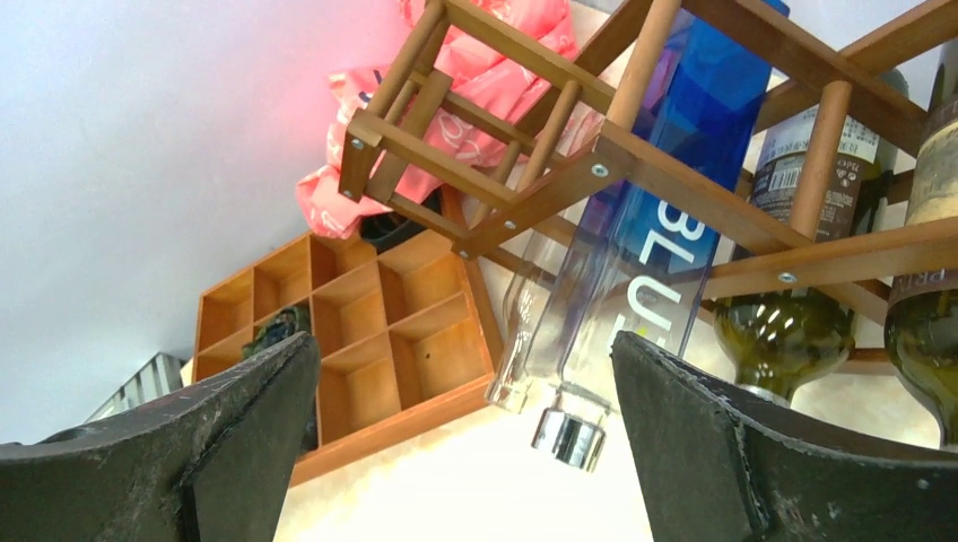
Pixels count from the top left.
Suppose the image is mirrored so that its top and bottom trade places. Is the bottle at x=783, y=330 then on the left or right side?
Answer:
Right.
Splitting the photo down the middle, which half would be wrong to throw away if the bottle at x=783, y=330 is needed, right or left?
Answer:
Right.
